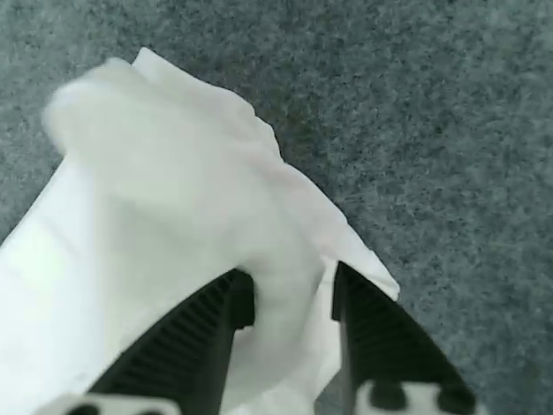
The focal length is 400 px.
Find the distance between the surface at x=467, y=339 and the camera. (Unit: mm) Roughly is fine. Tell me briefly.
=> Estimated at 168 mm.
How far off is the surface at x=279, y=385 from the surface at x=217, y=244 in mm? Roughly is fine. Tell me briefly.
=> About 60 mm apart.
Give me the depth of the surface at x=279, y=385. (Unit: mm) Roughly is fine. Tell me briefly.
=> The depth is 155 mm.
How far would I have to move to get from the surface at x=467, y=339 to the surface at x=552, y=65 in a straight line in mm? Roughly is fine. Tell me briefly.
=> They're about 121 mm apart.
If I'm looking through this camera, how far away is the surface at x=190, y=152 in mm? Roughly is fine. Tell me briefly.
=> About 150 mm.
